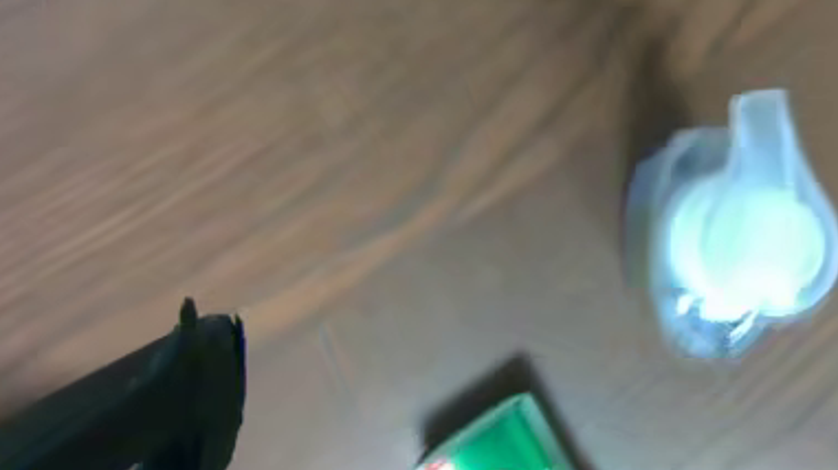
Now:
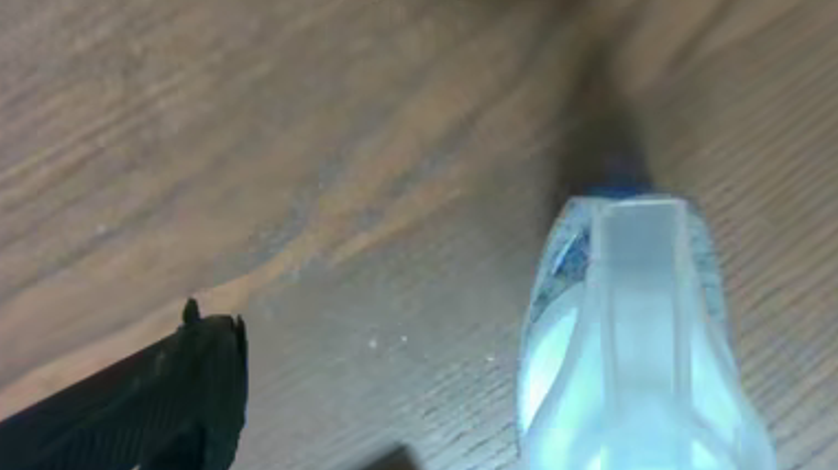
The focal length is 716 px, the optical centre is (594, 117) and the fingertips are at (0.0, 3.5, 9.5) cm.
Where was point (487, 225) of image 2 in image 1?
[580, 181]
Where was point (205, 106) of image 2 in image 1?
[356, 104]
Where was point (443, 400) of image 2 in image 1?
[554, 315]
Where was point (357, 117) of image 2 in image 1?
[472, 107]
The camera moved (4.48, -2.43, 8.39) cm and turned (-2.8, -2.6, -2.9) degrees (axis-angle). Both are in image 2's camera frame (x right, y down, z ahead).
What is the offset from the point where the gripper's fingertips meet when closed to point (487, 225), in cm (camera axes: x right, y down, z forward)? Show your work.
Match in image 1: (580, 181)
Lens distortion: small
With the camera's turn undone = (580, 181) rotated by (2.8, 2.6, 2.9) degrees = (610, 146)
Shift in x = 610 - 487 = 123 px
Pixels from centre = 610 - 594 = 16 px
Depth = (focal length * move right - pixels from centre * move ahead) / shift = (716 * 4.48 - 16 * 8.39) / 123 = (3207.68 - 134.24) / 123 = 3073.44 / 123 = 25.0 cm
Right of the camera = (x - centre x) * depth / focal length = (487 - 594) * 25.0 / 716 = -3.7 cm
Down from the camera = (y - centre y) * depth / focal length = (225 - 117) * 25.0 / 716 = 3.8 cm
From the fingertips = (right, down, depth) - fingertips = (-3.7, 3.8, 25.0) - (0.0, 3.5, 9.5) = (-3.7, 0.3, 15.5) cm
Between the fingers? no
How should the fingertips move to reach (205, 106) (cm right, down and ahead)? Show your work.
Match in image 1: (356, 104)
Lens distortion: small
With the camera's turn undone = (356, 104) rotated by (2.8, 2.6, 2.9) degrees = (393, 58)
Shift in x = 393 - 205 = 188 px
Pixels from centre = 393 - 594 = -201 px
Depth = (focal length * move right - pixels from centre * move ahead) / shift = (716 * 4.48 - (-201) * 8.39) / 188 = (3207.68 - (-1686.39)) / 188 = 4894.07 / 188 = 26.0 cm
Right of the camera = (x - centre x) * depth / focal length = (205 - 594) * 26.0 / 716 = -14.1 cm
Down from the camera = (y - centre y) * depth / focal length = (106 - 117) * 26.0 / 716 = -0.4 cm
From the fingertips = (right, down, depth) - fingertips = (-14.1, -0.4, 26.0) - (0.0, 3.5, 9.5) = (-14.1, -3.9, 16.5) cm
Between the fingers? no
